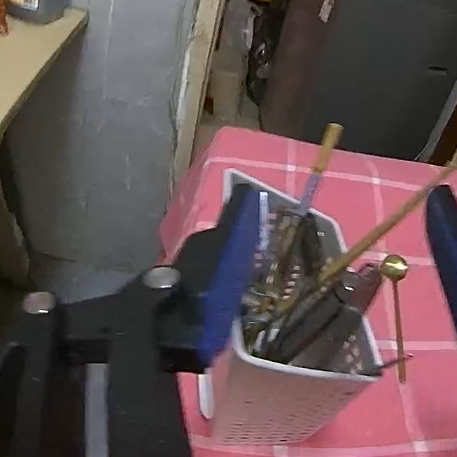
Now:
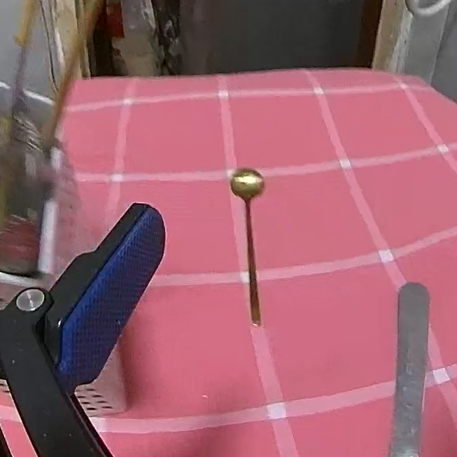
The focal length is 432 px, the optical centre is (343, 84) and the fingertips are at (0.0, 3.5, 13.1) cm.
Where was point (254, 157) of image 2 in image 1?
[398, 243]
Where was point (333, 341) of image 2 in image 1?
[456, 400]
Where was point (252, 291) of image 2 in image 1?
[400, 356]
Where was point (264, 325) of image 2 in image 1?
[409, 383]
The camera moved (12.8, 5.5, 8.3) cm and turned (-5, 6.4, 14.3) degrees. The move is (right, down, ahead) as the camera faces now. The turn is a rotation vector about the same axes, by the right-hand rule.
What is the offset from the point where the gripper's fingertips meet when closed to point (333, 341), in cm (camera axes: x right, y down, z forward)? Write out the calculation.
In image 1: (456, 400)
Lens distortion: too large to triangulate
Depth by eye ≈ 23.3 cm
Right of the camera ≈ -0.6 cm
Down from the camera ≈ 15.8 cm
From the fingertips = (right, down, depth) - fingertips = (-0.6, 15.8, 23.3) - (0.0, 3.5, 13.1) = (-0.6, 12.3, 10.2) cm
Between the fingers? no
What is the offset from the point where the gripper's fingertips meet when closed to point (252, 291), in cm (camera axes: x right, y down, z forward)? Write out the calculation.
In image 1: (400, 356)
Lens distortion: too large to triangulate
Depth by eye ≈ 26.2 cm
Right of the camera ≈ -6.1 cm
Down from the camera ≈ 13.8 cm
From the fingertips = (right, down, depth) - fingertips = (-6.1, 13.8, 26.2) - (0.0, 3.5, 13.1) = (-6.1, 10.3, 13.1) cm
Between the fingers? no
